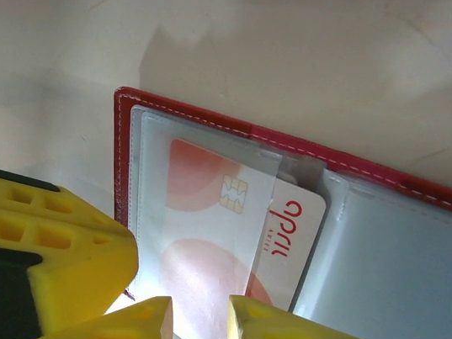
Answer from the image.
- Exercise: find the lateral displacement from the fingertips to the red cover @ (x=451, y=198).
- Approximately 0.057 m right.
